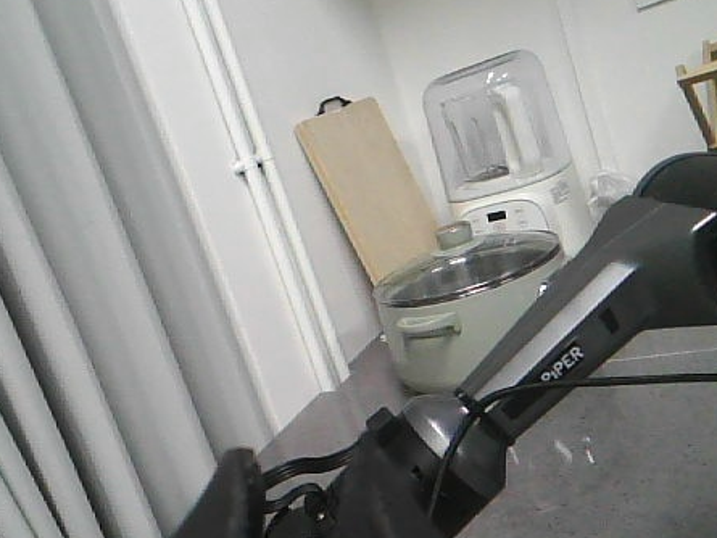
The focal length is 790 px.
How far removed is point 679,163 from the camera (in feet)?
1.393

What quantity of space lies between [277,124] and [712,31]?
2.425 feet

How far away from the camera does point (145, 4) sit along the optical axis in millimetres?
977

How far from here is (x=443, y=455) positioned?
352mm

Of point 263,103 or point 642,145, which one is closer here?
point 263,103

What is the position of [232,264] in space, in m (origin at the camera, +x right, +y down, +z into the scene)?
(-0.165, -0.005, 1.032)

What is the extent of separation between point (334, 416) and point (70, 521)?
38.0cm

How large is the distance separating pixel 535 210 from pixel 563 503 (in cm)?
64.8

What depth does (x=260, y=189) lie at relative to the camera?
3.598 ft

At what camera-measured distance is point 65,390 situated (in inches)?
30.64

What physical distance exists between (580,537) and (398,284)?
1.448ft

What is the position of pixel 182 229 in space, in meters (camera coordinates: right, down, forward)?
(-0.214, -0.048, 0.954)

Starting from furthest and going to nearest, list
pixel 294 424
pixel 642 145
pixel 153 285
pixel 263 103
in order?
pixel 642 145
pixel 263 103
pixel 294 424
pixel 153 285

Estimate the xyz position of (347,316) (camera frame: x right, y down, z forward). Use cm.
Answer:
(-1.8, 7.4, 123.9)

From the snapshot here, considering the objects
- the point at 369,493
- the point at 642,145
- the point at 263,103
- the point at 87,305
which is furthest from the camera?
the point at 642,145

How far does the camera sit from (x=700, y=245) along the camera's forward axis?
35.0 cm

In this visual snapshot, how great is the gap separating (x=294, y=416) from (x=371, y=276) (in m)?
0.267

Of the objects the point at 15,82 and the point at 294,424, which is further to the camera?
the point at 294,424

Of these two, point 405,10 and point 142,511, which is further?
point 405,10

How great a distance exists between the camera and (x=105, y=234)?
33.49 inches

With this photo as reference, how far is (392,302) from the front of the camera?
37.68 inches

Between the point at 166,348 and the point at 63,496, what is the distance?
0.207 metres

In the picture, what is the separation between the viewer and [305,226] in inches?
46.45
